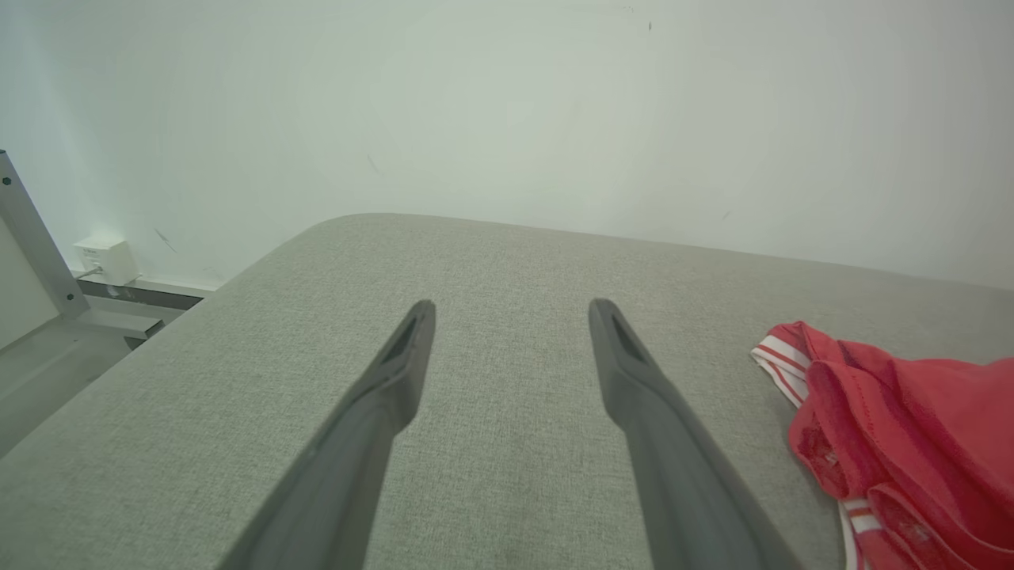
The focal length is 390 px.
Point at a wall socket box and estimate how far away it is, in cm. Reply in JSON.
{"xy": [106, 260], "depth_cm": 72.7}
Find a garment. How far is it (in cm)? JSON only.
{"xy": [902, 427], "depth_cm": 19.3}
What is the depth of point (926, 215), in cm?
57.6
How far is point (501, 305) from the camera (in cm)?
31.6
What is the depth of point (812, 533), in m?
0.18
